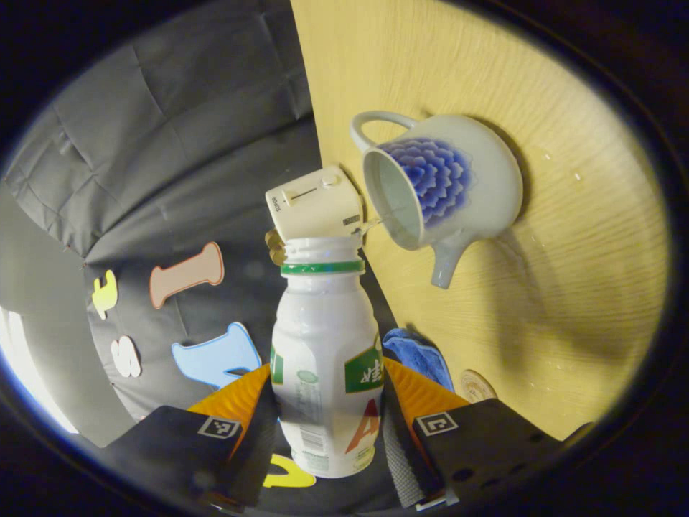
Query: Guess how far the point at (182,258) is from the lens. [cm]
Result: 62.7
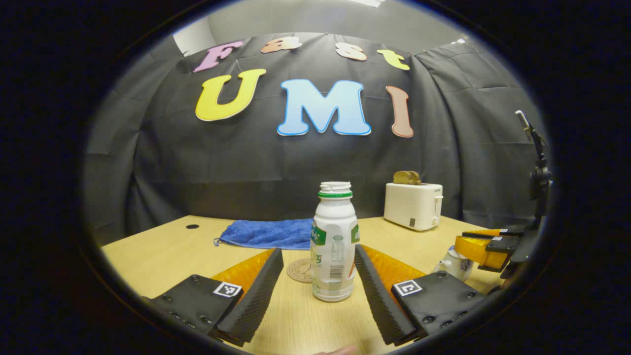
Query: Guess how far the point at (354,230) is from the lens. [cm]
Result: 17.0
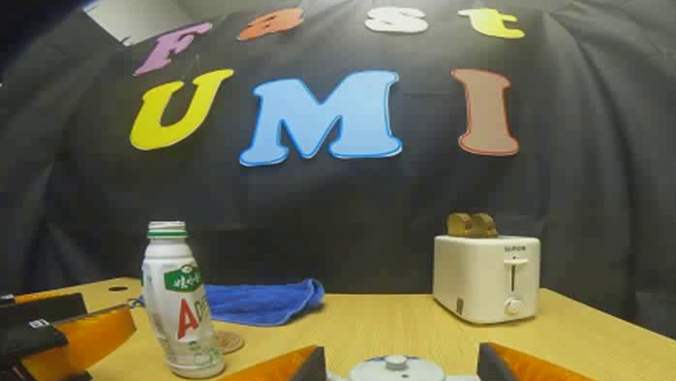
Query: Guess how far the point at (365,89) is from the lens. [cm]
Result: 62.8
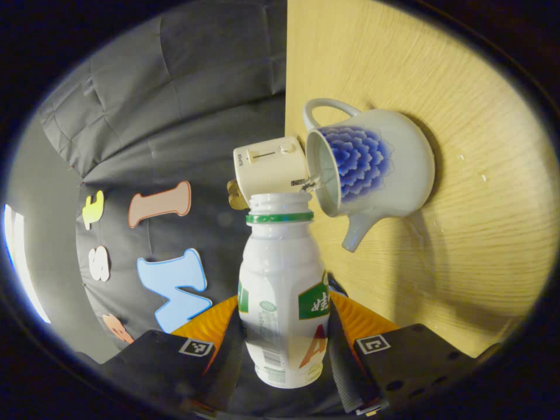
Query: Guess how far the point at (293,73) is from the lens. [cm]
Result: 30.8
